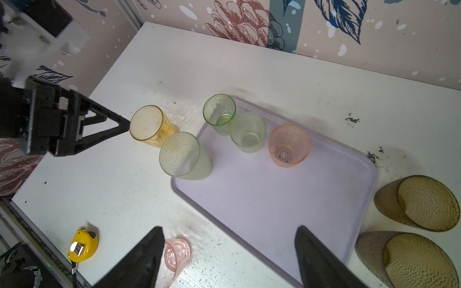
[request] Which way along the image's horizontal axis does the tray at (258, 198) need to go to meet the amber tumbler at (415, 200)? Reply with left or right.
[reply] Right
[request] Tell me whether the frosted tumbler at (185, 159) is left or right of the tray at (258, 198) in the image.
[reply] Left
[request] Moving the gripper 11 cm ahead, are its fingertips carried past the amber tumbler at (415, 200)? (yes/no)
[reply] No
